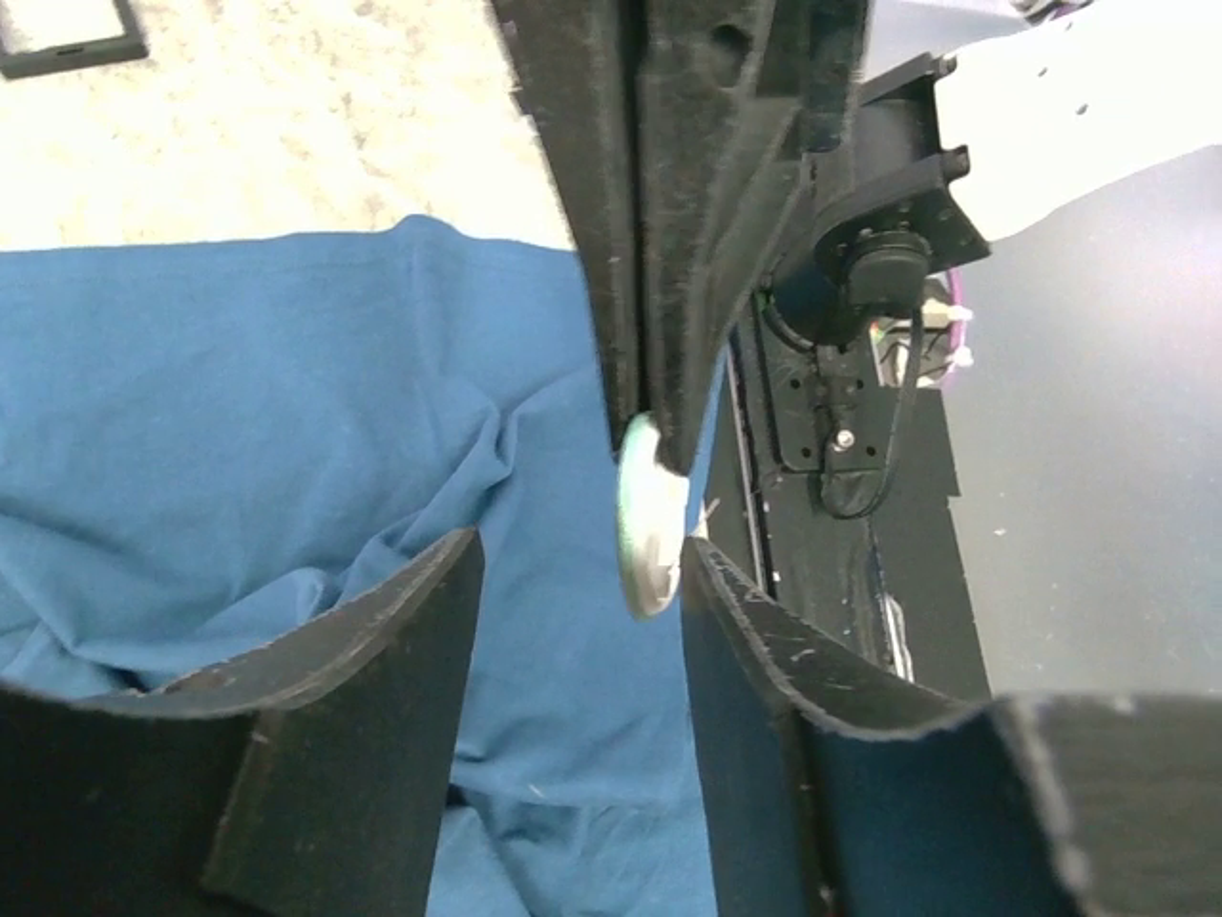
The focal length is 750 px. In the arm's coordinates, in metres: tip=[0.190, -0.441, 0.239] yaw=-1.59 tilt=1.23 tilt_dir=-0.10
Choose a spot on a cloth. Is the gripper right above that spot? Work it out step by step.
Cloth: pixel (243, 425)
Going straight down, the gripper lands at: (507, 644)
Error right in the picture: about -0.128 m
Error up in the picture: about 0.099 m
Picture right, in the arm's axes = (cos(yaw), sin(yaw)) = (cos(-1.59), sin(-1.59)) = (-0.019, -1.000)
Picture up, in the arm's axes = (-sin(yaw), cos(yaw)) = (1.000, -0.019)
Move = error right * picture right + error up * picture up = -0.128 * (-0.019, -1.000) + 0.099 * (1.000, -0.019) = (0.101, 0.126) m
Target = tip + move = (0.190, -0.441) + (0.101, 0.126) = (0.291, -0.315) m
Distance to move = sqrt(0.101^2 + 0.126^2) = 0.161 m
Lined up (within 0.02 m)? 0.161 >= 0.02, so no
